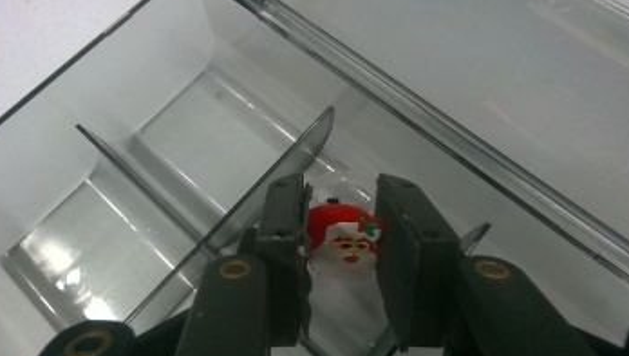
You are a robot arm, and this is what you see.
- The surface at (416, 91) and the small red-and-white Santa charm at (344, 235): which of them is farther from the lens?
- The surface at (416, 91)
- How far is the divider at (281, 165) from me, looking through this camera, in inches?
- About 5.4 inches
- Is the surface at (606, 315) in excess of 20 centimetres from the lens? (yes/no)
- No
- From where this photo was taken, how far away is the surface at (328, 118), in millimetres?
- About 129 millimetres
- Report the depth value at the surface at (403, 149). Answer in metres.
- About 0.131 metres
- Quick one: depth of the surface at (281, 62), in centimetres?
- About 14.8 centimetres
